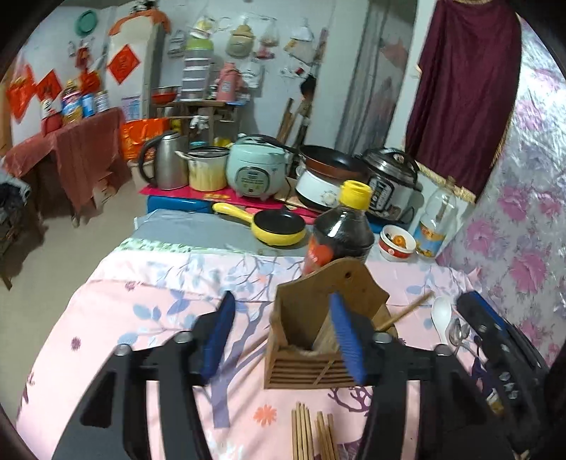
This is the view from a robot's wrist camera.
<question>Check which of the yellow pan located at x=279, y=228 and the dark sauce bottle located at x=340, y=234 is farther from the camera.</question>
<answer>The yellow pan</answer>
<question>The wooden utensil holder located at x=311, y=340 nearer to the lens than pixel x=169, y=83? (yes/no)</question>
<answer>Yes</answer>
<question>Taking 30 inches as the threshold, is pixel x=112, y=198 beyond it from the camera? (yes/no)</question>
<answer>Yes</answer>
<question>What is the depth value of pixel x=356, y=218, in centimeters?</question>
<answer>~22.8 centimeters</answer>
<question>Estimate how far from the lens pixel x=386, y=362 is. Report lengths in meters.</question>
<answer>~0.065 meters</answer>
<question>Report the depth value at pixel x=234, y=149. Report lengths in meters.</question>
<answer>~0.696 meters</answer>
